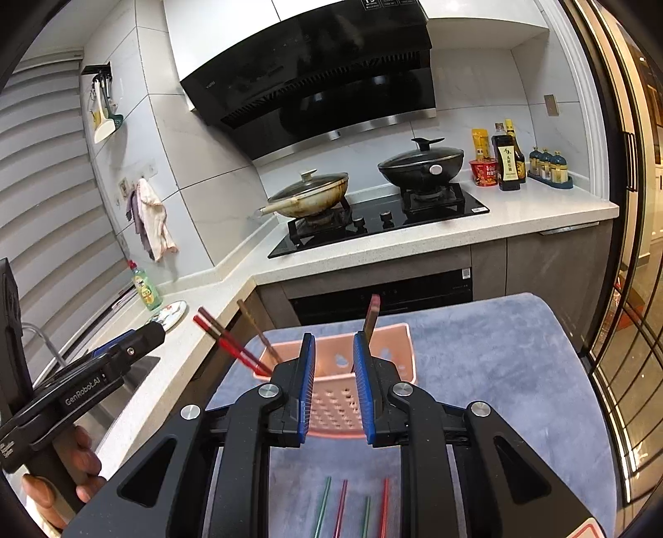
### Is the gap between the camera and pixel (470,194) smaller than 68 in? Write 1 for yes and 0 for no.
1

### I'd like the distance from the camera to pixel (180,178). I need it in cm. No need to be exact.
It's 70 cm away.

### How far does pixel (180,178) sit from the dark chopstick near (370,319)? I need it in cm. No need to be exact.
I'd say 82 cm.

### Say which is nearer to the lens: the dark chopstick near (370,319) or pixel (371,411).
Looks like pixel (371,411).

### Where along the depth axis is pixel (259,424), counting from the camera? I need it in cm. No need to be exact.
Depth: 6 cm.

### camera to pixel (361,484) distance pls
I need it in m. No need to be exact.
About 0.24 m from the camera.

